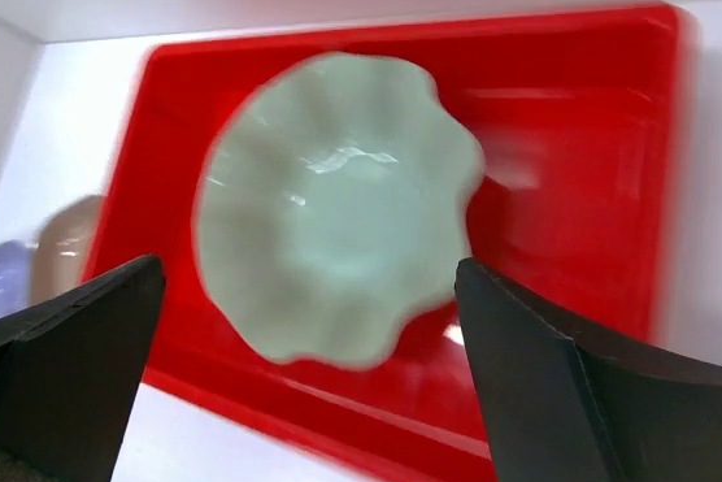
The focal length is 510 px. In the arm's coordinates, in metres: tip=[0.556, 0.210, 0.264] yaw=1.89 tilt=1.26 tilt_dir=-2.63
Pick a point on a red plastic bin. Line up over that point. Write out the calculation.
Red plastic bin: at (601, 207)
Going straight down, the gripper lands at: (497, 332)
Gap right in the image ≈ 0.075 m
Gap up in the image ≈ 0.076 m
Image right, in the arm's axes = (cos(yaw), sin(yaw)) = (cos(1.89), sin(1.89)) = (-0.314, 0.949)
Image up, in the arm's axes = (-sin(yaw), cos(yaw)) = (-0.949, -0.314)
Move = gap right × image right + gap up × image up = 0.075 × (-0.314, 0.949) + 0.076 × (-0.949, -0.314) = (-0.096, 0.047) m
Goal = tip + move = (0.556, 0.210) + (-0.096, 0.047) = (0.460, 0.257) m
Distance to move = √((-0.096)² + 0.047²) = 0.107 m
Lined up to begin with (within 0.02 m)? 0.107 ≥ 0.02, so no
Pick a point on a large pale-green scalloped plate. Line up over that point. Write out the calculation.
Large pale-green scalloped plate: at (335, 199)
Going straight down, the gripper lands at: (497, 332)
Gap right in the image ≈ -0.104 m
Gap up in the image ≈ 0.101 m
Image right, in the arm's axes = (cos(yaw), sin(yaw)) = (cos(1.89), sin(1.89)) = (-0.314, 0.949)
Image up, in the arm's axes = (-sin(yaw), cos(yaw)) = (-0.949, -0.314)
Move = gap right × image right + gap up × image up = -0.104 × (-0.314, 0.949) + 0.101 × (-0.949, -0.314) = (-0.063, -0.130) m
Goal = tip + move = (0.556, 0.210) + (-0.063, -0.130) = (0.493, 0.080) m
Distance to move = √((-0.063)² + (-0.130)²) = 0.144 m
Lined up to begin with (within 0.02 m)? 0.144 ≥ 0.02, so no
